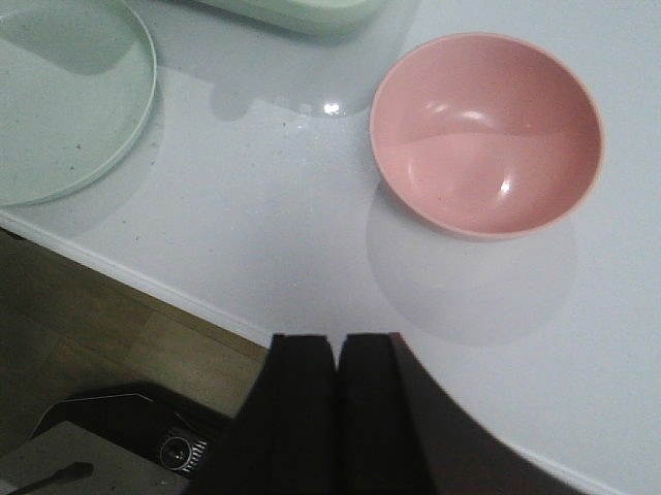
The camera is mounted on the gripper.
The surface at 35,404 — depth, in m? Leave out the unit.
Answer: 1.081
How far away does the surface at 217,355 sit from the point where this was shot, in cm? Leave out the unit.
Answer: 110.0
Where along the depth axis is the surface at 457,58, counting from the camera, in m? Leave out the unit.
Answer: 0.342
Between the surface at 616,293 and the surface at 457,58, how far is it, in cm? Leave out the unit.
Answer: 18.4
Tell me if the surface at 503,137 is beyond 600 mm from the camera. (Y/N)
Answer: N
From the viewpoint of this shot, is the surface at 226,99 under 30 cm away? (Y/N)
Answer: N
